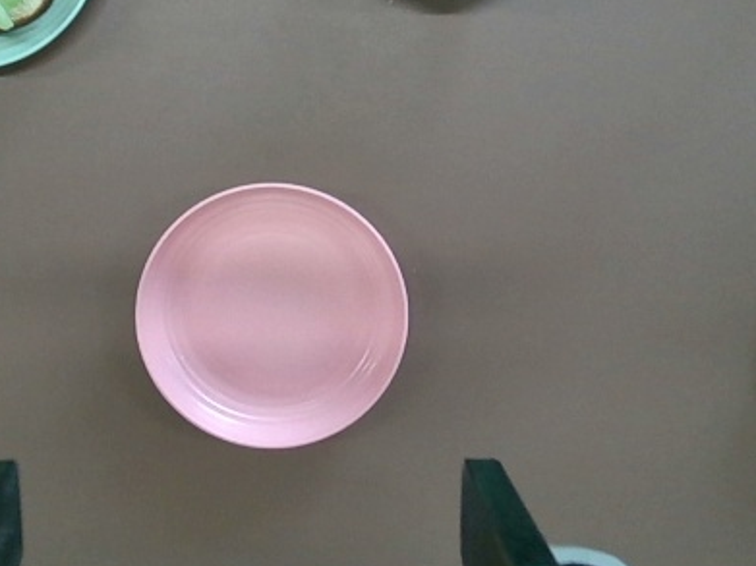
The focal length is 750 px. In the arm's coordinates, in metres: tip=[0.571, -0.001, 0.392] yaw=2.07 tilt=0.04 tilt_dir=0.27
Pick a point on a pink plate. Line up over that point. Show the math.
Pink plate: at (273, 306)
Where the gripper would land: (282, 209)
Gap right in the image: about -0.008 m
Gap up in the image: about -0.073 m
Image right, in the arm's axes = (cos(yaw), sin(yaw)) = (cos(2.07), sin(2.07)) = (-0.479, 0.878)
Image up, in the arm's axes = (-sin(yaw), cos(yaw)) = (-0.878, -0.479)
Move = gap right * image right + gap up * image up = -0.008 * (-0.479, 0.878) + (-0.073) * (-0.878, -0.479) = (0.068, 0.028) m
New position = tip + move = (0.571, -0.001) + (0.068, 0.028) = (0.639, 0.027) m
Distance to move = sqrt(0.068^2 + 0.028^2) = 0.074 m
Lined up before the move (within 0.02 m)? 0.074 >= 0.02, so no
